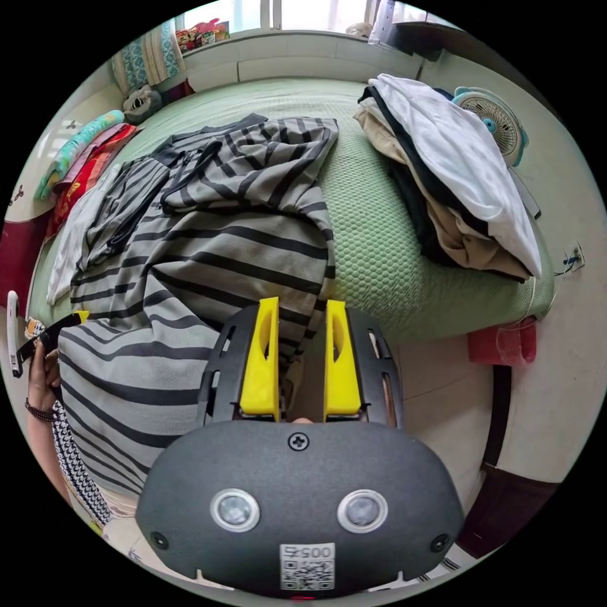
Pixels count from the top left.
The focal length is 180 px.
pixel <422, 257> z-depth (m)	0.198
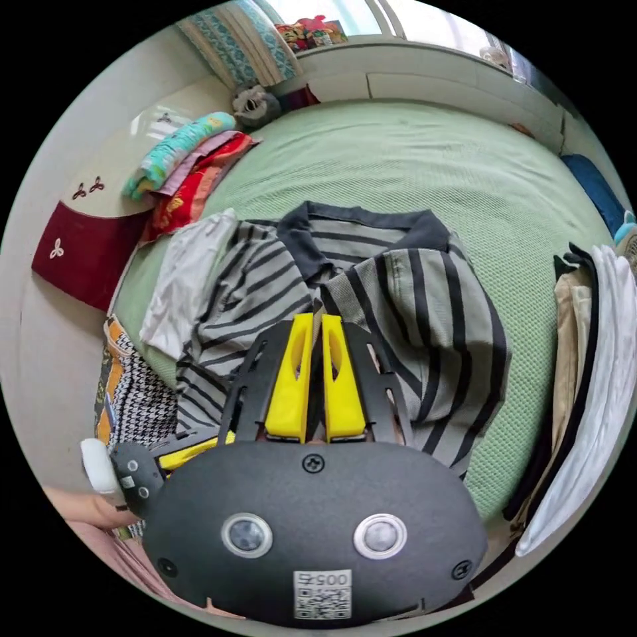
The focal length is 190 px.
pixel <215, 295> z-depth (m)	0.340
